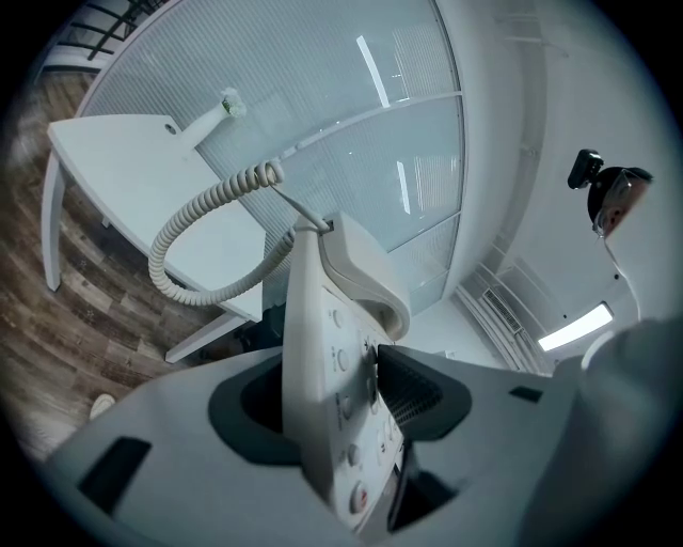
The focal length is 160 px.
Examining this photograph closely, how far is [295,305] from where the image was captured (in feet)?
0.22

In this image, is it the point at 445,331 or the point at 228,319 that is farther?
the point at 445,331

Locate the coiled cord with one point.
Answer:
(160, 251)

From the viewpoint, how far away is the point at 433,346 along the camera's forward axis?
8.704 ft

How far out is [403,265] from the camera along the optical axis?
1.63 m

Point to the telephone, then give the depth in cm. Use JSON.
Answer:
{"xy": [326, 363], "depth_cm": 5.8}

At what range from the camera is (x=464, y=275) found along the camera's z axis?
255.7 cm

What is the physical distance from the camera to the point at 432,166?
0.94 metres

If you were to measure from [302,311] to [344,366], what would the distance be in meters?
0.03

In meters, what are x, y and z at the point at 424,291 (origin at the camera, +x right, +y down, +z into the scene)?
(1.274, 0.302, 2.324)

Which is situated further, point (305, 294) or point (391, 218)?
point (391, 218)

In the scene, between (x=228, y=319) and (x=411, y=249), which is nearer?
(x=228, y=319)

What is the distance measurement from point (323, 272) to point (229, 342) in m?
1.26

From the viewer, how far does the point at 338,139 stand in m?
0.69

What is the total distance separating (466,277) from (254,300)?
138.50 inches

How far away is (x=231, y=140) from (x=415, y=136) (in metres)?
1.01

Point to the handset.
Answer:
[363, 267]

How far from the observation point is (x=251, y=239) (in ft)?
2.19

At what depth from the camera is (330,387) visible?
5.5cm

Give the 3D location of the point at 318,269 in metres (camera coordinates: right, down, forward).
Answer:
(-0.011, -0.001, 0.078)
